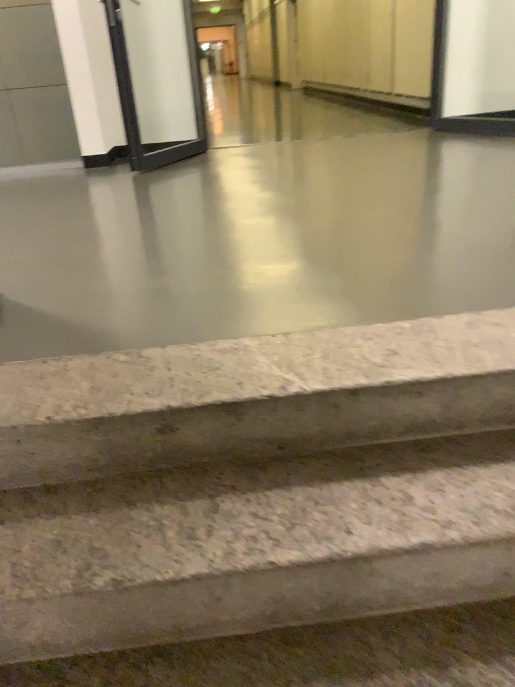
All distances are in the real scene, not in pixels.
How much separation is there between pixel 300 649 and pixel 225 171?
3052 mm

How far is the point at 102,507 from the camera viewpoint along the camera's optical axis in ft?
3.75

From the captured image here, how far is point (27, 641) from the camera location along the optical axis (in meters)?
1.01

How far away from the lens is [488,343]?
131 cm

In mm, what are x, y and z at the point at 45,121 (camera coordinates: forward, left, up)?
(4184, 1555, 1588)

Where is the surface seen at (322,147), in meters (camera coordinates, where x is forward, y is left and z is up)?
(4.27, -0.49, 1.42)

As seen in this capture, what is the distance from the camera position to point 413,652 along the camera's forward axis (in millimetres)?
985

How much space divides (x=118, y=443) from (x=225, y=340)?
397 mm

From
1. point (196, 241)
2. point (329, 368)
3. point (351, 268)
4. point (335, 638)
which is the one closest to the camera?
point (335, 638)

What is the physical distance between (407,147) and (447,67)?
43.4 inches

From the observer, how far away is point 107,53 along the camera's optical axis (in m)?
4.06

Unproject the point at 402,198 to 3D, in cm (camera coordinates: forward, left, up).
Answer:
(261, -67, 63)

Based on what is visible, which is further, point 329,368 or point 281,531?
point 329,368

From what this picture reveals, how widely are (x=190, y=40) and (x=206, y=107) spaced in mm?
494

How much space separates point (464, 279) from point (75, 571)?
129cm

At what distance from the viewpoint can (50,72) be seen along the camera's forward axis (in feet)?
13.3

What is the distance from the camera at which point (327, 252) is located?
2.00m

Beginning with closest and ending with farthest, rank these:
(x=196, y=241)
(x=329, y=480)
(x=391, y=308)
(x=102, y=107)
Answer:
(x=329, y=480) < (x=391, y=308) < (x=196, y=241) < (x=102, y=107)

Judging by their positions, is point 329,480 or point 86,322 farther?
point 86,322

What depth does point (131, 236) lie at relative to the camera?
2.43 m

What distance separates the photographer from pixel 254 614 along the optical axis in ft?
3.38

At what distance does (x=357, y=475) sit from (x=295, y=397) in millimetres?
205
